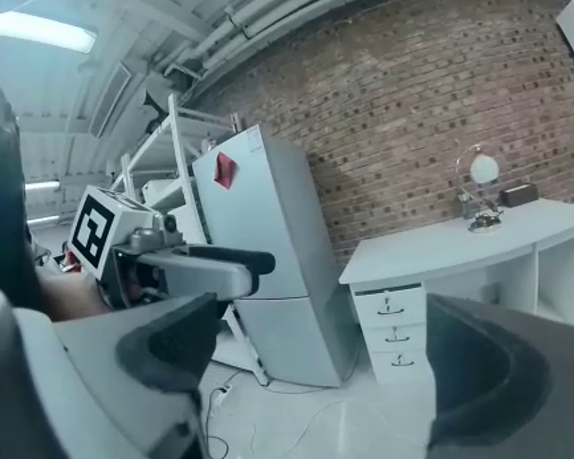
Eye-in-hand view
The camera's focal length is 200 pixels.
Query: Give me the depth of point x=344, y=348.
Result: I'd estimate 1153 mm.
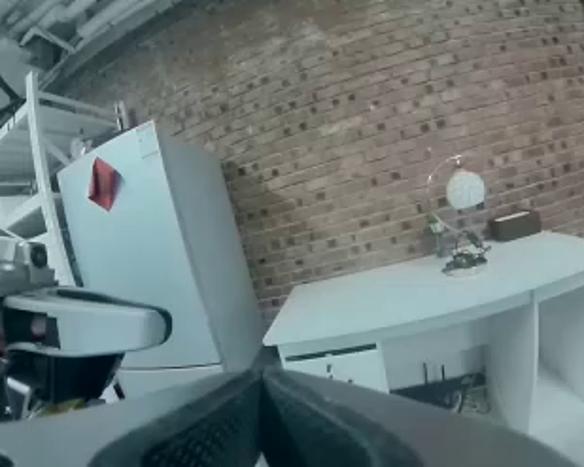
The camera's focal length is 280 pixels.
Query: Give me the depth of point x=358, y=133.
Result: I'd estimate 1287 mm.
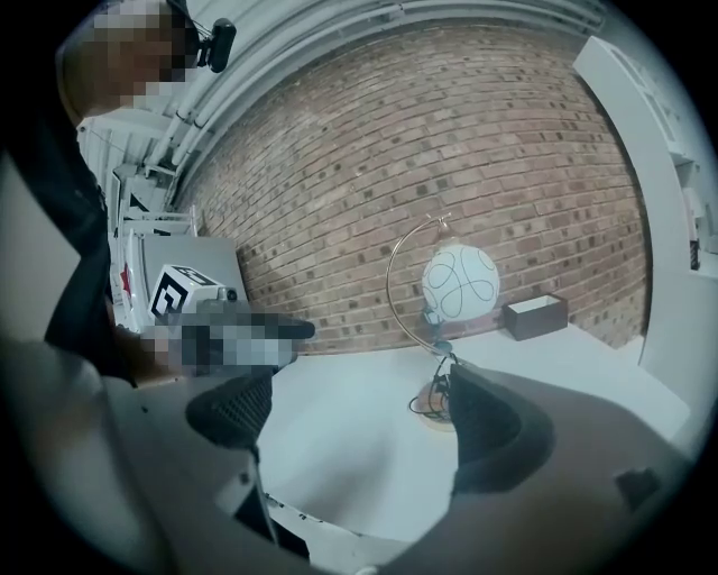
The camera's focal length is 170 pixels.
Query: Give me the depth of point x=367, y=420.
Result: I'd estimate 351 mm.
